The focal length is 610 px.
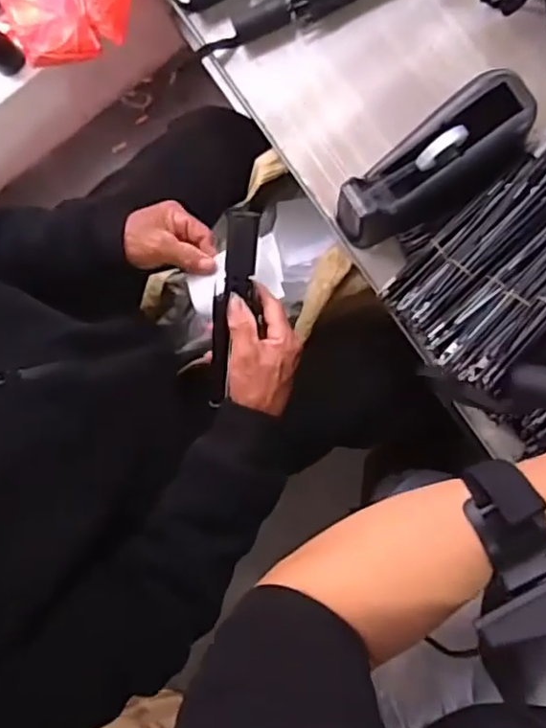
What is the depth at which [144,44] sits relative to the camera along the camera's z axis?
1266 mm

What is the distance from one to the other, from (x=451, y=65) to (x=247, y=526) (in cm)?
52.7

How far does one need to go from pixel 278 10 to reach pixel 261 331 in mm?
346

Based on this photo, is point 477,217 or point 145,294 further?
point 145,294

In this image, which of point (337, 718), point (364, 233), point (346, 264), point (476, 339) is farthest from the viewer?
point (346, 264)

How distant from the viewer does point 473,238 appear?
0.556 metres

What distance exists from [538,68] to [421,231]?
21.4 cm

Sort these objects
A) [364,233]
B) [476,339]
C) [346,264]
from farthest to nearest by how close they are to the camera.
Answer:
1. [346,264]
2. [364,233]
3. [476,339]

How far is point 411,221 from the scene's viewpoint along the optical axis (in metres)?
0.597

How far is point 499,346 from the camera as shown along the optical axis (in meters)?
0.507

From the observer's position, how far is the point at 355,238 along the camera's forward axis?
62.8 centimetres

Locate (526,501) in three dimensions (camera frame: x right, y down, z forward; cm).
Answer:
(12.6, 6.7, 30.3)

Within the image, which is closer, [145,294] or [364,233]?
[364,233]

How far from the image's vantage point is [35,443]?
20.84 inches

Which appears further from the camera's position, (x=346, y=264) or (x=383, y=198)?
(x=346, y=264)

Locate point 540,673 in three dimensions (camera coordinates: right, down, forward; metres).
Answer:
(0.154, 0.176, 0.358)

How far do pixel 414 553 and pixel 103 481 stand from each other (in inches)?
13.46

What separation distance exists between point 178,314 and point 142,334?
105 mm

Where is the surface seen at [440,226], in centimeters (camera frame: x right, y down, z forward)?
(16.6, -13.7, 59.1)

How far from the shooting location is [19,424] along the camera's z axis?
1.702 ft

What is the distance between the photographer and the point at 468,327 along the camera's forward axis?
0.541 metres

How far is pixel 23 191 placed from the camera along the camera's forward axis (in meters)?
1.351

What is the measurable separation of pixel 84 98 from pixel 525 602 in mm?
1308
